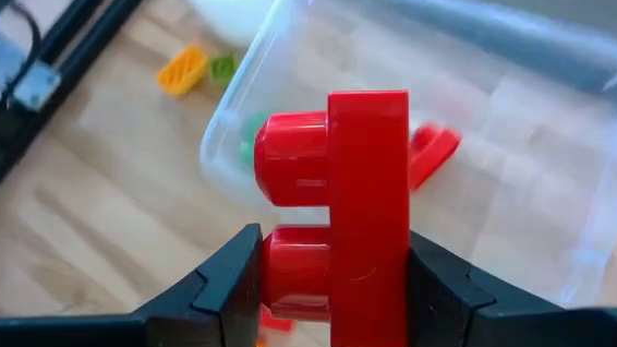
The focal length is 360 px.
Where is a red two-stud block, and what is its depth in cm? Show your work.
Pixel: (342, 215)
Endpoints: (331, 94), (331, 346)
Span in the image = 346 - 94 = 252 px
Actual span ~ 6.1 cm
Depth = focal length * actual span / span in the image = 360 * 6.1 / 252 = 8.7 cm
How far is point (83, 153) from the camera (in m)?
0.437
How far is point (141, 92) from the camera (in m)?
0.448
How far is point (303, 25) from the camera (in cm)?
43.7
